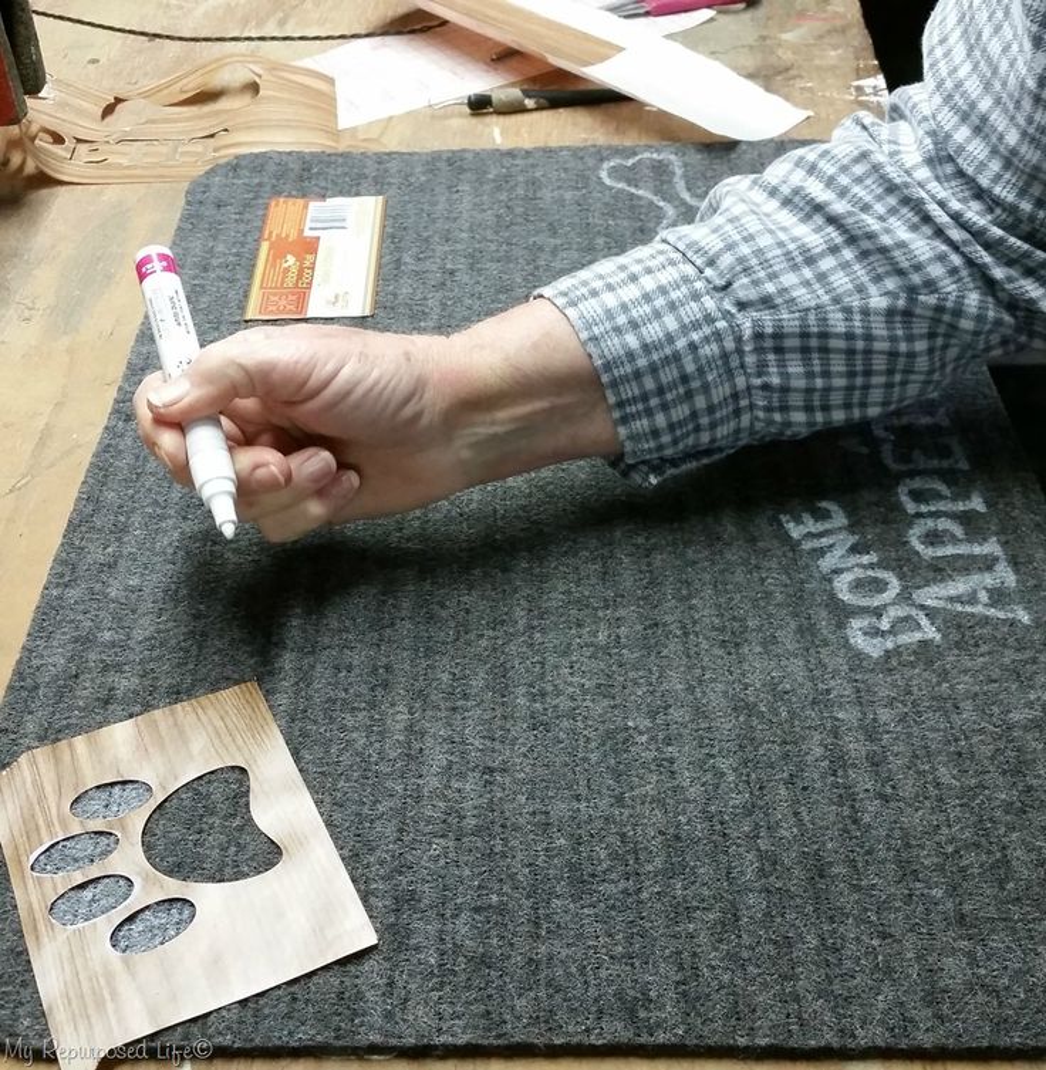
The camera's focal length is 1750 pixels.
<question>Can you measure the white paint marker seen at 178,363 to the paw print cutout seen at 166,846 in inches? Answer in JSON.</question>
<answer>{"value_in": 8.4}</answer>
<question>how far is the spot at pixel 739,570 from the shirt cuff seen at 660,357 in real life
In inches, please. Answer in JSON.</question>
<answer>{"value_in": 4.0}</answer>
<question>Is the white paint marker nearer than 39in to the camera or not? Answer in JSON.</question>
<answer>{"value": true}</answer>
